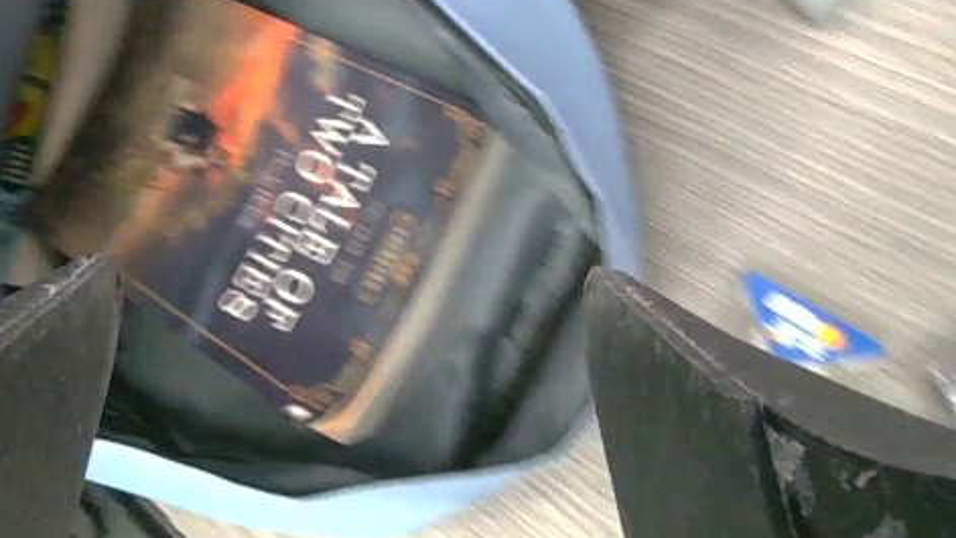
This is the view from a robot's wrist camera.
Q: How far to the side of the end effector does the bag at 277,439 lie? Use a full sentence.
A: The off-center distance of the bag at 277,439 from the gripper centerline is 3.3 cm left.
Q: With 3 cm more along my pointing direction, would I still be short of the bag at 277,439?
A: yep
